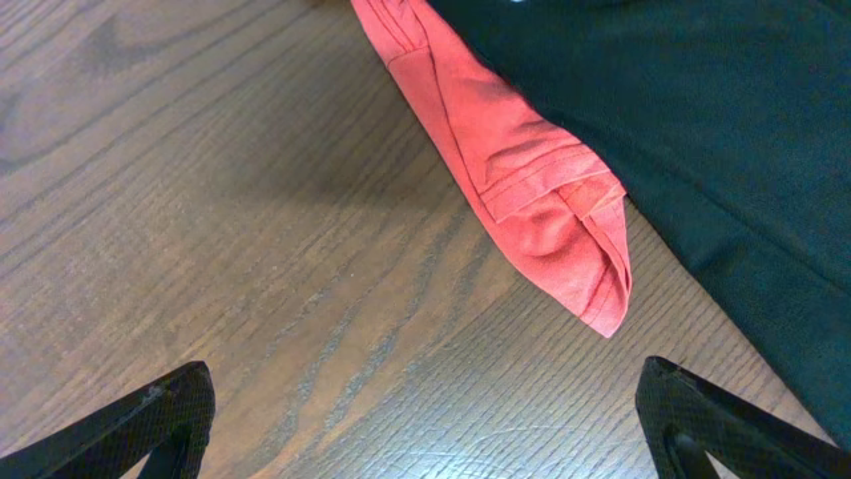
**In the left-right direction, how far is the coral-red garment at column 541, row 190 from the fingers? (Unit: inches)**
Approximately 2.3 in to the right.

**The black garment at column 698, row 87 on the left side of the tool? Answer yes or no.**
no

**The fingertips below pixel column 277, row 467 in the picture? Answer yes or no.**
No.

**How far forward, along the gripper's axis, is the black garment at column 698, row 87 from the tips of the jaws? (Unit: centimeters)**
Approx. 16.9 cm.

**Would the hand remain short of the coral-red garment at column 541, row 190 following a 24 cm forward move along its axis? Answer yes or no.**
no

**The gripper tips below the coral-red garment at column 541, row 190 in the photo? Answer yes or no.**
Yes.

